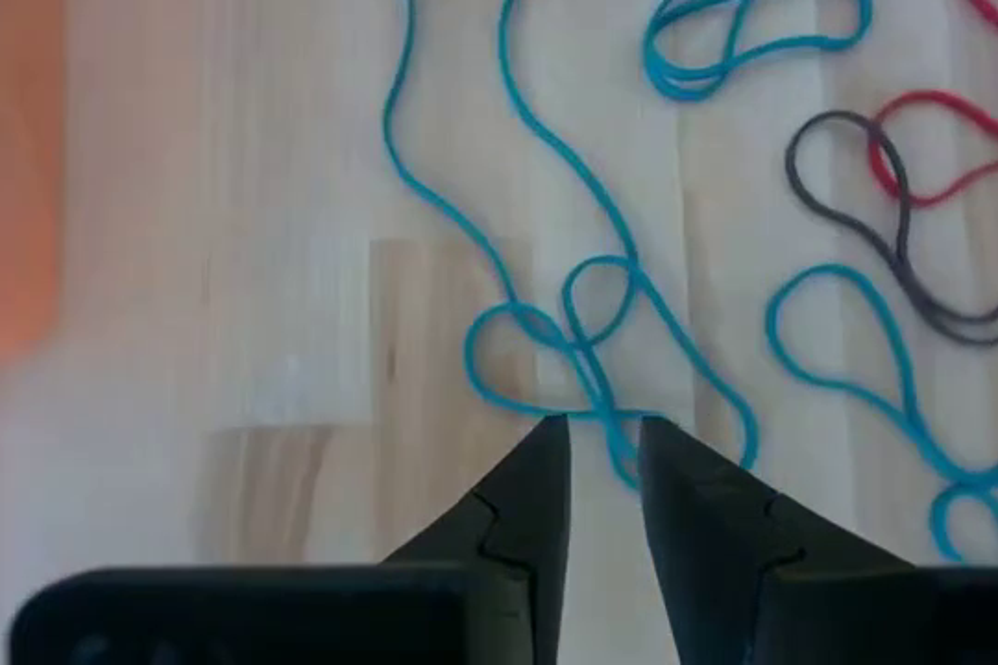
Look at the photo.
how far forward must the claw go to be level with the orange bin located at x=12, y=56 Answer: Approximately 2.3 in.
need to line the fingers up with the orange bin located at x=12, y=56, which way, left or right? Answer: Left.
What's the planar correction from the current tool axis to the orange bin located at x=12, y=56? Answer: Left by 5.5 in / up by 2.8 in.
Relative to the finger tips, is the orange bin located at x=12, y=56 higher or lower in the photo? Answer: Higher.
